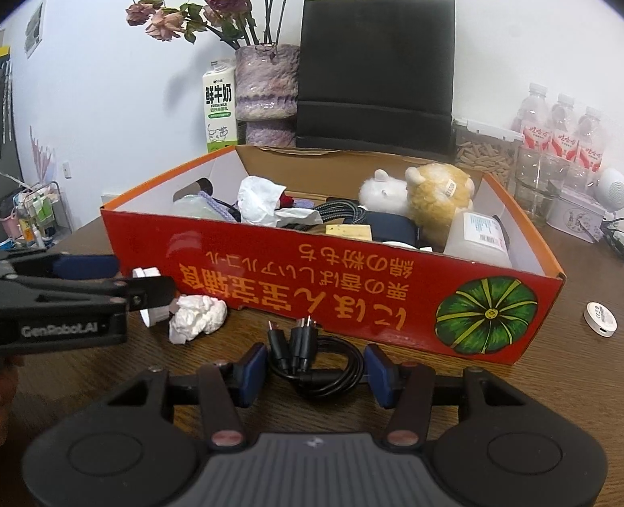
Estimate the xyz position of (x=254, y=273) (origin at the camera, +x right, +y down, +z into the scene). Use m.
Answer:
(-0.035, 0.012, 0.179)

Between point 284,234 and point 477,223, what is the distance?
0.130 m

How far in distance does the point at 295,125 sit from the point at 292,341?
1.633 feet

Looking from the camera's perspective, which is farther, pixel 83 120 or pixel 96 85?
pixel 83 120

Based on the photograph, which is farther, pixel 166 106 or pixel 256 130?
pixel 166 106

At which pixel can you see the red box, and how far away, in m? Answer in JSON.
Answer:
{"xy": [356, 295], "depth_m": 0.164}

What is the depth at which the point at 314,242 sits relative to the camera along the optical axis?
15.4 centimetres

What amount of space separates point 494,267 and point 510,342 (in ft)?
0.191

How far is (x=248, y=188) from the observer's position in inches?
11.04

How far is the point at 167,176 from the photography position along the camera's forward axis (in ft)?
0.913

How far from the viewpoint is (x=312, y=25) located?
399 millimetres

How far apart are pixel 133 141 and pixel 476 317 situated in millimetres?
1073

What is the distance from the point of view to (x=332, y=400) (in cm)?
13.7

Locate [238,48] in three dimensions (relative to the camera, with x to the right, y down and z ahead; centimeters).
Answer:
(-14.3, -40.0, 46.8)

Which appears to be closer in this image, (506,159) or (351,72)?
(506,159)

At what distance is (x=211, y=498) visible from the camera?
34 millimetres

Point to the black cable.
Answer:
[316, 365]

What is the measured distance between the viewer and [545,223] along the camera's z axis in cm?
36.8

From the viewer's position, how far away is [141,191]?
0.245 meters
